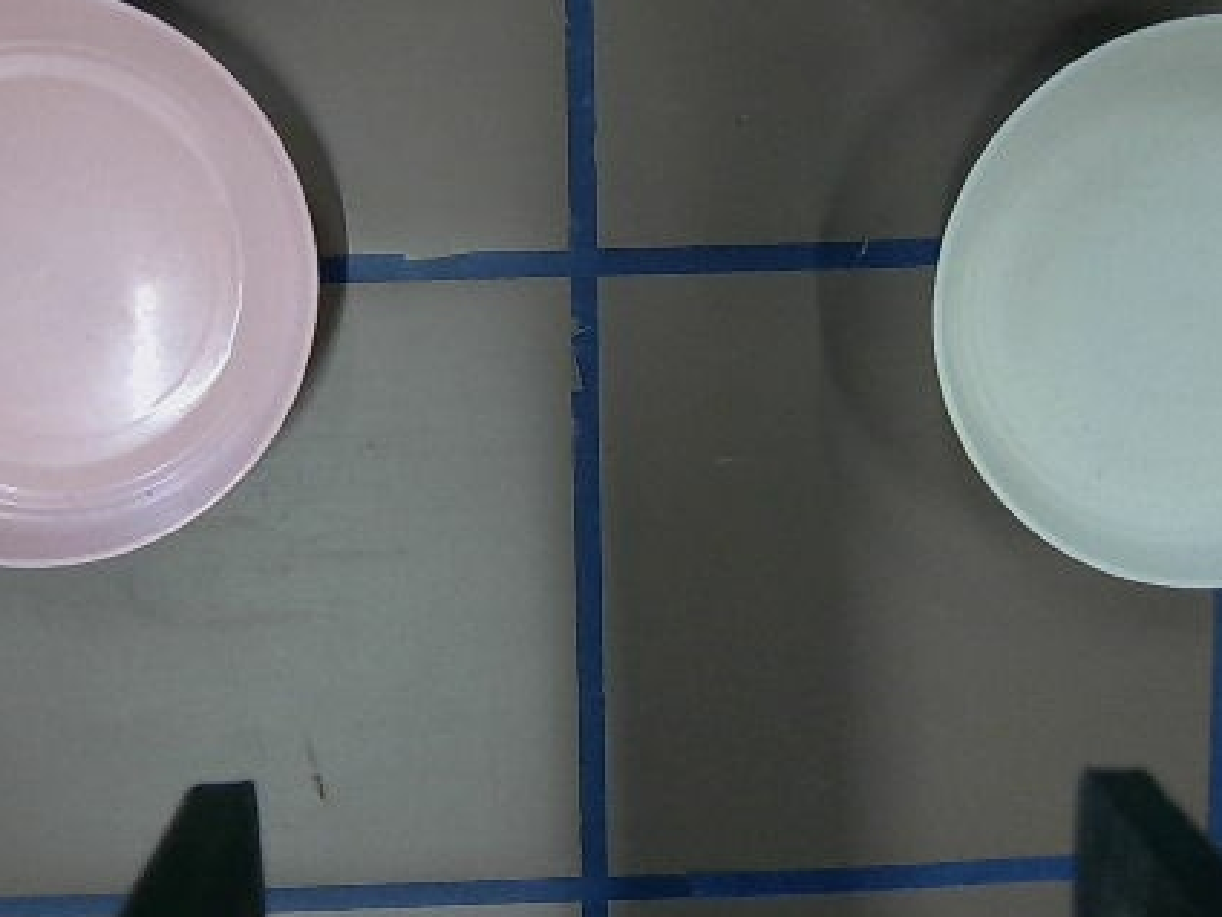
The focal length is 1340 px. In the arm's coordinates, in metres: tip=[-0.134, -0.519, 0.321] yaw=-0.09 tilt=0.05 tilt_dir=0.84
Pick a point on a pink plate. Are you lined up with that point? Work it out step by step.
Pink plate: pixel (24, 258)
Where the gripper would land: (569, 419)
Error right in the picture ~ -0.192 m
Error up in the picture ~ 0.063 m
Picture right, in the arm's axes = (cos(yaw), sin(yaw)) = (cos(-0.09), sin(-0.09)) = (0.996, -0.090)
Picture up, in the arm's axes = (-sin(yaw), cos(yaw)) = (0.090, 0.996)
Move = error right * picture right + error up * picture up = -0.192 * (0.996, -0.090) + 0.063 * (0.090, 0.996) = (-0.186, 0.080) m
Goal = tip + move = (-0.134, -0.519) + (-0.186, 0.080) = (-0.320, -0.439) m
Length of the move = sqrt((-0.186)**2 + 0.080**2) = 0.202 m
Lined up (within 0.02 m)? 0.202 >= 0.02, so no
